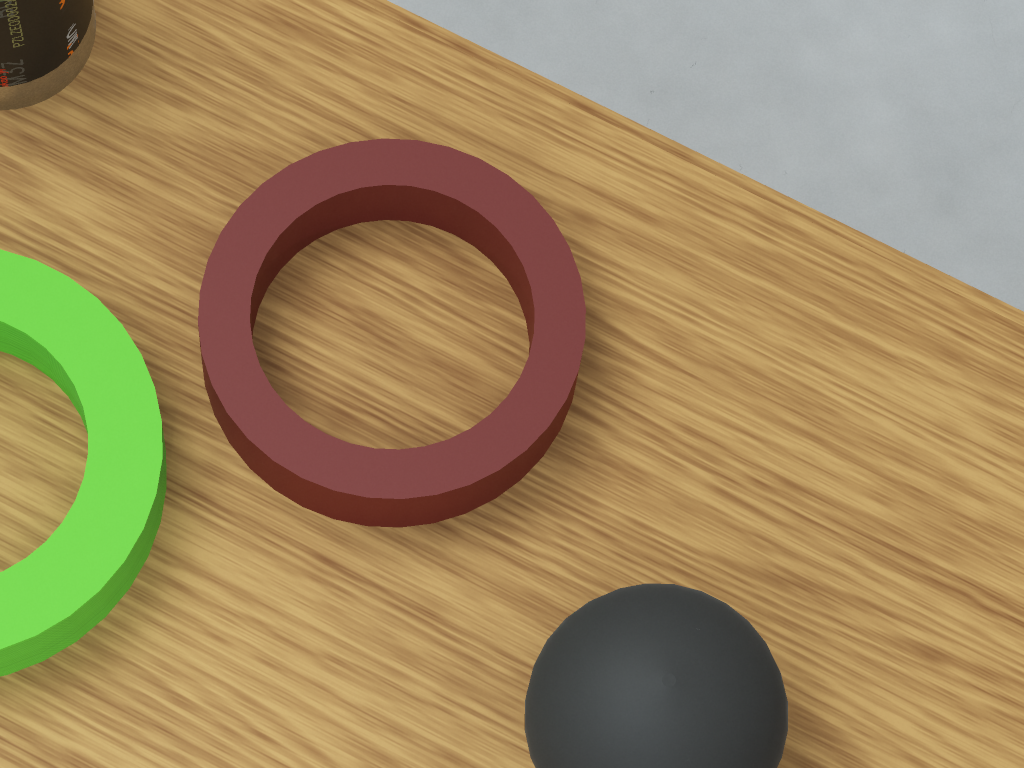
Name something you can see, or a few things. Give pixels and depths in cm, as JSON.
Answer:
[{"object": "ball", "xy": [656, 686], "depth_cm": 79.9}]

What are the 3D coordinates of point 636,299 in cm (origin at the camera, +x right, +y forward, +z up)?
(3.4, 90.7, 2.3)

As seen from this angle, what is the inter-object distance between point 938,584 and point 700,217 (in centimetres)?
12.3

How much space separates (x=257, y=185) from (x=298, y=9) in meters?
0.056

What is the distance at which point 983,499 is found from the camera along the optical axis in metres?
0.892

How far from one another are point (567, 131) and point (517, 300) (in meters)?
0.053

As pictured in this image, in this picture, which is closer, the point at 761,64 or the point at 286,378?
the point at 286,378

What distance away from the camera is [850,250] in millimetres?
915

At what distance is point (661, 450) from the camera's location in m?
0.892

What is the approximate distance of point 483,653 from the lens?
86.9cm

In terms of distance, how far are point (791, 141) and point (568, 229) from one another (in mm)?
380

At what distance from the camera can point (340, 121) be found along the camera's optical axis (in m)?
0.921

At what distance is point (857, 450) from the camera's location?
2.935 feet

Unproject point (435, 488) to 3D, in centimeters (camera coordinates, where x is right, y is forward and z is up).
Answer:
(-2.0, 85.9, -2.7)

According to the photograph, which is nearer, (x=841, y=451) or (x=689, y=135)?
(x=841, y=451)

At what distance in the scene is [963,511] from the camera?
89.0 cm

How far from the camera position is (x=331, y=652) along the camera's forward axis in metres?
0.867
